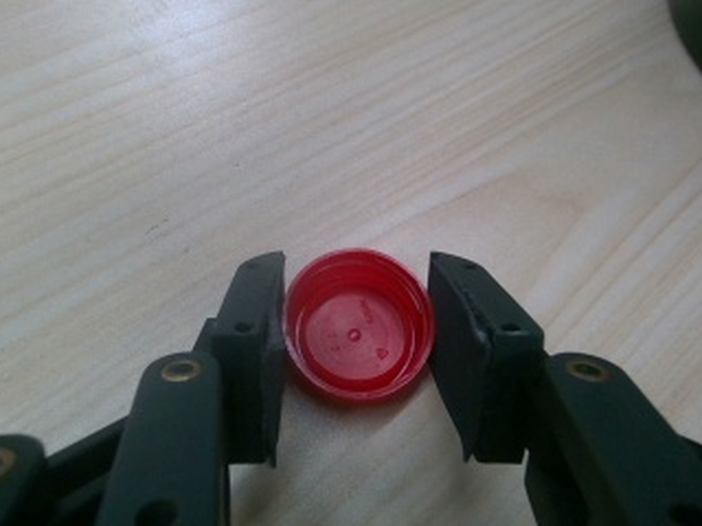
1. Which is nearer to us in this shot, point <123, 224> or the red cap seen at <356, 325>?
the red cap seen at <356, 325>
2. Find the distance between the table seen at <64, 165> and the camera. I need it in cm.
12.8 cm
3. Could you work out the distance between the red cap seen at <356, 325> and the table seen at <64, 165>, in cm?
9.7 cm
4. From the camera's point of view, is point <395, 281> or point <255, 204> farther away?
point <255, 204>
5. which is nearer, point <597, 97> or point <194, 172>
point <194, 172>
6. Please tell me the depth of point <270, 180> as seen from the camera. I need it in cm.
13.3 cm
